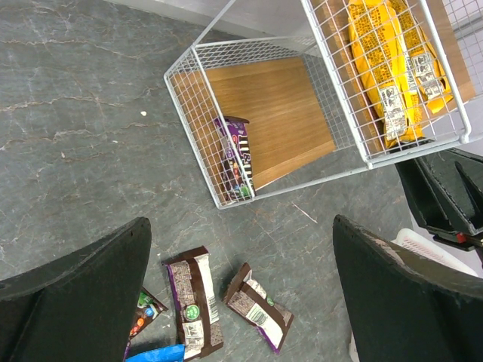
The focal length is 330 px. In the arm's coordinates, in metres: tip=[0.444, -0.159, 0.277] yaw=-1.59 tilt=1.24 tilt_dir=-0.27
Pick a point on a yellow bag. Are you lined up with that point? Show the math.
Yellow bag: at (378, 45)
Going straight down, the gripper lands at: (99, 255)
Offset right in the picture ≈ 0.125 m
Offset up in the picture ≈ 0.147 m
Picture right, in the arm's axes = (cos(yaw), sin(yaw)) = (cos(-1.59), sin(-1.59)) = (-0.019, -1.000)
Picture up, in the arm's axes = (-sin(yaw), cos(yaw)) = (1.000, -0.019)
Move = offset right · picture right + offset up · picture up = 0.125 · (-0.019, -1.000) + 0.147 · (1.000, -0.019) = (0.145, -0.128) m
New position = tip + move = (0.444, -0.159) + (0.145, -0.128) = (0.589, -0.287) m
Distance to move = √(0.145² + (-0.128)²) = 0.193 m
Lined up (within 0.02 m)? 0.193 ≥ 0.02, so no
